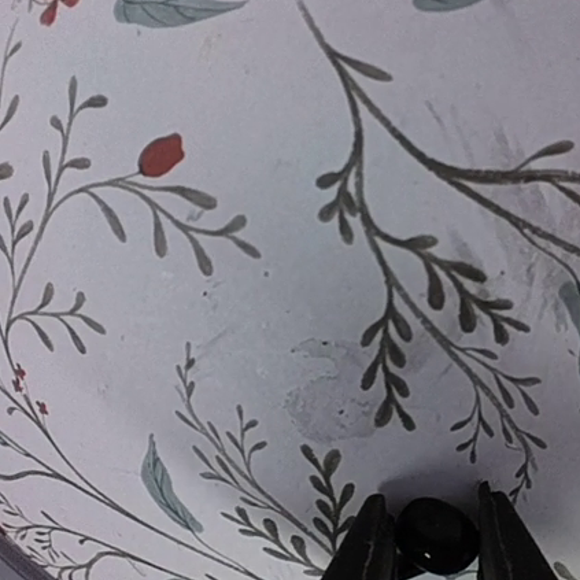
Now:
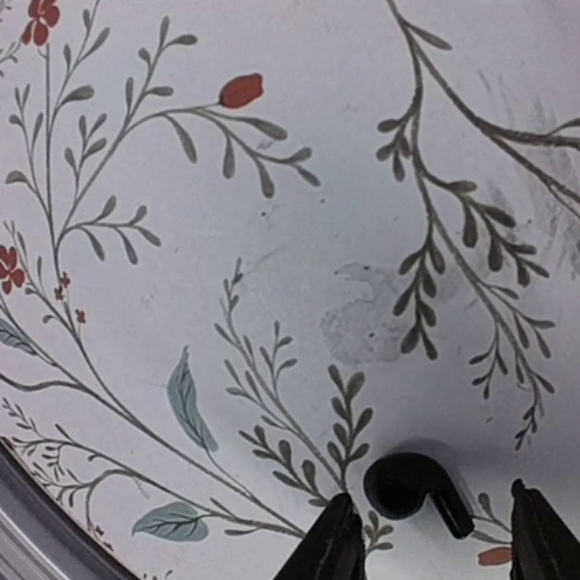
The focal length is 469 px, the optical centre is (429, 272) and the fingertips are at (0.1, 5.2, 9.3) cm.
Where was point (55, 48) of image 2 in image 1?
out of view
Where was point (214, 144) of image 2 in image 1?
[141, 220]
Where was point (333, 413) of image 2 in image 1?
[314, 490]
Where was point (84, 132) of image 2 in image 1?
[10, 214]
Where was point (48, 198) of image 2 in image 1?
out of view
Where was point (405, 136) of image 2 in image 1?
[348, 190]
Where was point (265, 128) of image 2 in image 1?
[192, 196]
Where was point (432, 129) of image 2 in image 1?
[379, 179]
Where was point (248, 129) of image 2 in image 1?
[175, 199]
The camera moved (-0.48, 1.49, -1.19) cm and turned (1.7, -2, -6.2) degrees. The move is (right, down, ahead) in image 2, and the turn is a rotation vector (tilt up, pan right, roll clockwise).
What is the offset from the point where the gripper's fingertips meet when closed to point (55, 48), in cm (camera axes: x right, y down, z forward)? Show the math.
Match in image 1: out of view, so can't triangulate
Depth by eye ≈ 9.3 cm
Right of the camera ≈ -10.7 cm
Down from the camera ≈ -6.4 cm
Offset = (right, down, depth) − fingertips = (-10.7, -6.4, 9.3) − (0.1, 5.2, 9.3) = (-10.8, -11.6, 0.0) cm
If I closed now, would that point be between the fingertips? no
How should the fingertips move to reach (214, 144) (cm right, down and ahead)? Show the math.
Match in image 1: (141, 220)
Lens distortion: large, but it has little effect on this depth
With the camera's turn undone = (141, 220) rotated by (-1.7, 2, 6.2) degrees = (170, 206)
Parallax in y = 206 − 144 = 62 px
Pixels from centre = 206 − 272 = -66 px
Depth = (focal length × move down − pixels from centre × move ahead) / parallax = (469 × 1.49 − (-66) × (-1.19)) / 62 = (698.81 − 78.54) / 62 = 620.27 / 62 = 10.0 cm
Right of the camera ≈ -5.1 cm
Down from the camera ≈ -3.0 cm
Offset = (right, down, depth) − fingertips = (-5.1, -3.0, 10.0) − (0.1, 5.2, 9.3) = (-5.2, -8.2, 0.7) cm
If I closed now, would that point be between the fingertips? no
